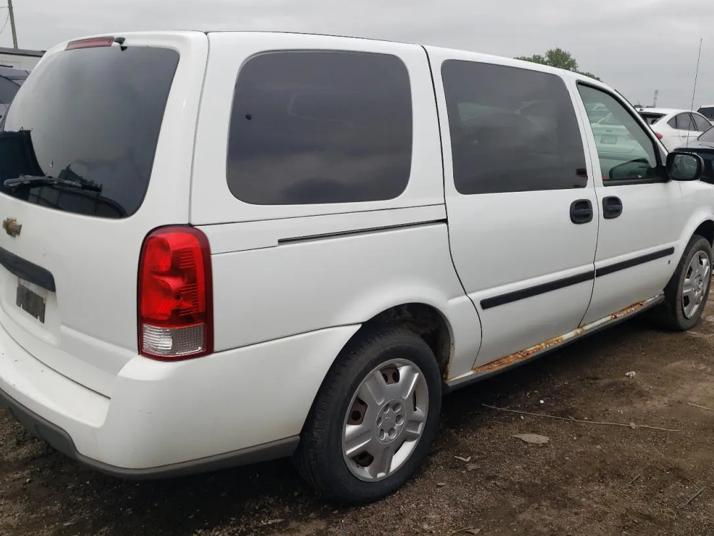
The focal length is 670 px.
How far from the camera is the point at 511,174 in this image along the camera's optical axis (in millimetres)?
3072

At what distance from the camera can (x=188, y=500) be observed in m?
2.70

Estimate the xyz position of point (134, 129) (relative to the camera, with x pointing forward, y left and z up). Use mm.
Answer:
(2140, 704, 439)

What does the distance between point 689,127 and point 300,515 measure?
1324 centimetres

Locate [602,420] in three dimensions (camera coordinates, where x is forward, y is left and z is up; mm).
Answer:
(3482, -1278, -792)

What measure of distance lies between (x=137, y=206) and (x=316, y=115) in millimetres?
711

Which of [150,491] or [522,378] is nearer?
[150,491]

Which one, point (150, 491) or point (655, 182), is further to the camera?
point (655, 182)

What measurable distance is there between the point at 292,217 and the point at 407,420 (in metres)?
1.03

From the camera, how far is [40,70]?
2779 millimetres

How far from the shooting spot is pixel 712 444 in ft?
10.6

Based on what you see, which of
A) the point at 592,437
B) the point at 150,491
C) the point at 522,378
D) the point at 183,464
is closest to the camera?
the point at 183,464

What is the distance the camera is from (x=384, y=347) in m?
2.52

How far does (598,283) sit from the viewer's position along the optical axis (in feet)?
12.0

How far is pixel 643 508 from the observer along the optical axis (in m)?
2.67

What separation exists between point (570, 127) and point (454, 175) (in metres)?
1.04

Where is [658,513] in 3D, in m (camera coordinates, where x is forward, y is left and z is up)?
(2.64, -1.19, -0.97)

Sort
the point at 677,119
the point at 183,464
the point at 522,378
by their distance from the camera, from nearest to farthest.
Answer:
the point at 183,464 < the point at 522,378 < the point at 677,119

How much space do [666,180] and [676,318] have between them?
1113mm

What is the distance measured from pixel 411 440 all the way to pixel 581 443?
97 cm

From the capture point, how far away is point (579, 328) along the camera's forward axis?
12.3ft

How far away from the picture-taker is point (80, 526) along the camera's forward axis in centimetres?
252
